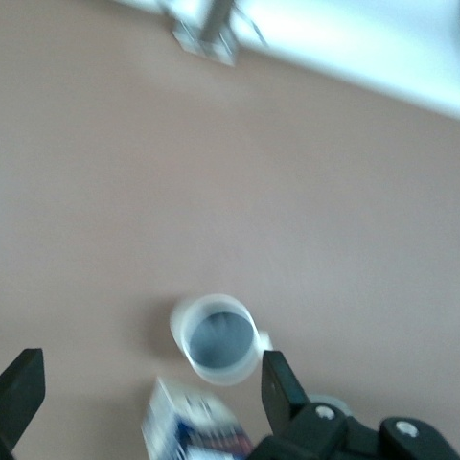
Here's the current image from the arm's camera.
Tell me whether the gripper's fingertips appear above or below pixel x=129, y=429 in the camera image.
In the camera image, the gripper's fingertips are above pixel x=129, y=429.
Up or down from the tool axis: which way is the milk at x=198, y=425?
It's down in the gripper's frame.
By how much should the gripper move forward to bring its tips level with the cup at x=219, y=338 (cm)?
About 26 centimeters along the axis.
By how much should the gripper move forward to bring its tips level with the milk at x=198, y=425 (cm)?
About 20 centimeters along the axis.
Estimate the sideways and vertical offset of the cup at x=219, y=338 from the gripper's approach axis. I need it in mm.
Move 60 millimeters to the right and 82 millimeters down.
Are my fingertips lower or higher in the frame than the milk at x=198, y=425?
The fingertips are higher in the frame.
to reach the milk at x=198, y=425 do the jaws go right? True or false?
True.
